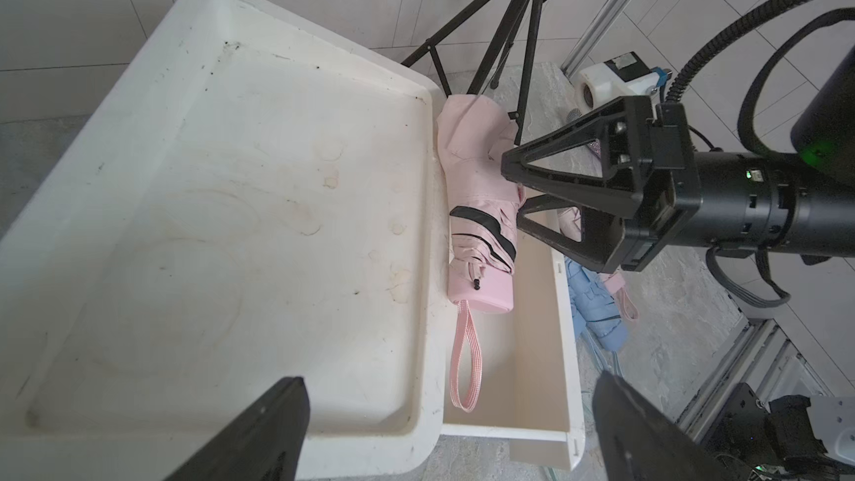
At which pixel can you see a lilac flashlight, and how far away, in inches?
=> The camera can't see the lilac flashlight from here.
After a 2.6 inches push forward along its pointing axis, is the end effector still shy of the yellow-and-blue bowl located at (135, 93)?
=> I can't spot any yellow-and-blue bowl.
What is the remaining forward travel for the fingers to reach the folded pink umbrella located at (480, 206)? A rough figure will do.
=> Approx. 6 inches.
